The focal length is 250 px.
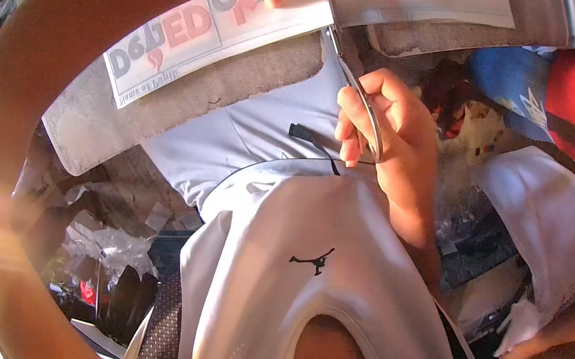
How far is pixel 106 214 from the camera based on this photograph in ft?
4.325

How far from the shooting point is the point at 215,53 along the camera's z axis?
7.96 inches

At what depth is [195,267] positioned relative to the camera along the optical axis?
255 millimetres

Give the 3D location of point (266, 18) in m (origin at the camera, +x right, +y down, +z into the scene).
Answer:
(-0.020, -0.144, 0.186)

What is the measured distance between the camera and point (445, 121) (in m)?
1.000

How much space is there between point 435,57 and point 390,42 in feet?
3.207

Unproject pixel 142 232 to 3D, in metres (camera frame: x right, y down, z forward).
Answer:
(-0.948, 0.350, 1.380)

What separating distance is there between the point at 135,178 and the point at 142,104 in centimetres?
119.9

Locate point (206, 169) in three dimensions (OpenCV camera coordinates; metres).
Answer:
(-0.152, -0.018, 0.446)

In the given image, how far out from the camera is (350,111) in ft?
0.564

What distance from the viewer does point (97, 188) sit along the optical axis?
123.2 cm

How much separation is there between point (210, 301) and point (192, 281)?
0.214 feet

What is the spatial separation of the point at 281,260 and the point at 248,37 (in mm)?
232

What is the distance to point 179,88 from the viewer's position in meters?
0.220

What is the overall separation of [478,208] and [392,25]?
4.802ft

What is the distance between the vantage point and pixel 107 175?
1.189 metres

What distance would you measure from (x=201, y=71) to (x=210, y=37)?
35mm

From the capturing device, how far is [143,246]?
1436mm
